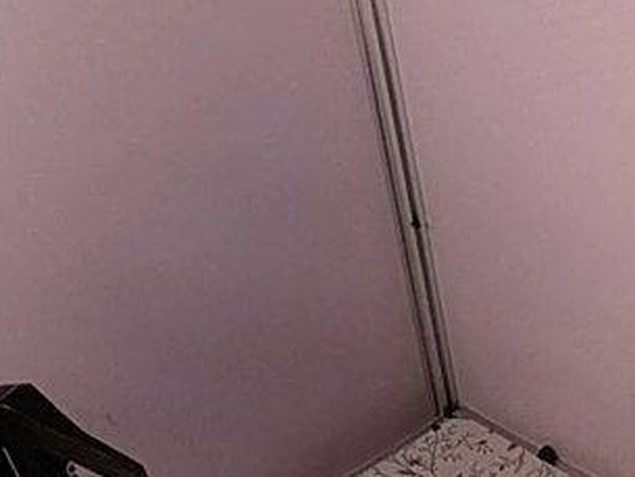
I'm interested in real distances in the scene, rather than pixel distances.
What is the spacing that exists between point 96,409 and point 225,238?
0.796 ft

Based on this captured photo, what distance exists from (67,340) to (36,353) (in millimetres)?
37

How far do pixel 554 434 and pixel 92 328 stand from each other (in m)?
0.56

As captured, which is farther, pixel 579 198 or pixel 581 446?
pixel 581 446

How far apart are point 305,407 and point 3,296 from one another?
40.9 cm

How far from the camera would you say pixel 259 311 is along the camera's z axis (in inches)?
33.28

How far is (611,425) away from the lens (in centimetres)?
72.5

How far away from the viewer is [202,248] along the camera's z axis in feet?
2.62

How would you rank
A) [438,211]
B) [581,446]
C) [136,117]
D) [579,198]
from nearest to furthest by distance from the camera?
[579,198], [136,117], [581,446], [438,211]

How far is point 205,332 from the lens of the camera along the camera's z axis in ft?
2.67

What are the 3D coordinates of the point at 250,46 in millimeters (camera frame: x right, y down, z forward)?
(-78, -215, 782)

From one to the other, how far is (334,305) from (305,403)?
0.13m

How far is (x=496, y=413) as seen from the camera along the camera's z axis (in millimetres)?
921

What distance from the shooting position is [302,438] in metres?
0.91

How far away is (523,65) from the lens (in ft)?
2.19

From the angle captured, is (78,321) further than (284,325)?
No

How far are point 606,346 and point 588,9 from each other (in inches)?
13.72

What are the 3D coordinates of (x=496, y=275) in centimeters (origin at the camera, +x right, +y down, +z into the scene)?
(21.1, 4.3, 81.8)

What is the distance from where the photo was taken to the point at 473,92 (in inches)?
29.29

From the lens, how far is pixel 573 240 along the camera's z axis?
0.69 meters

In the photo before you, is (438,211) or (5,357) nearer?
(5,357)

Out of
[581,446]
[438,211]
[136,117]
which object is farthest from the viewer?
[438,211]

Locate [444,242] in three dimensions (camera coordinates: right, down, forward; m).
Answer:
(0.161, 0.005, 0.891)
